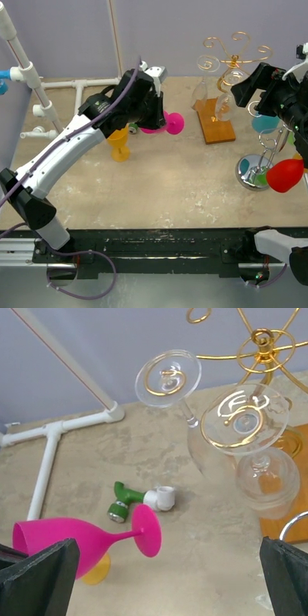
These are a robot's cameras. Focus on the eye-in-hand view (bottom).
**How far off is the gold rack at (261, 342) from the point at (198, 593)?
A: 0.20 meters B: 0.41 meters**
B

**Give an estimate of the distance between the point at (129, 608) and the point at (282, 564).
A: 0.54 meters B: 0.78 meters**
A

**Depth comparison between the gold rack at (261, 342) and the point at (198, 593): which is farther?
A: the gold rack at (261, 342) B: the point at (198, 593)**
B

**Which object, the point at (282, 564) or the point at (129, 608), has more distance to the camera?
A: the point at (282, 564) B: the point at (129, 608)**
B

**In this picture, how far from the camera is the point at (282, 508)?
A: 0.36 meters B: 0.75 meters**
A

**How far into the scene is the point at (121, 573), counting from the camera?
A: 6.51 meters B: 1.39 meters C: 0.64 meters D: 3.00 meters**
C

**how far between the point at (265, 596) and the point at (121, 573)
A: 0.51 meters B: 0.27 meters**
B

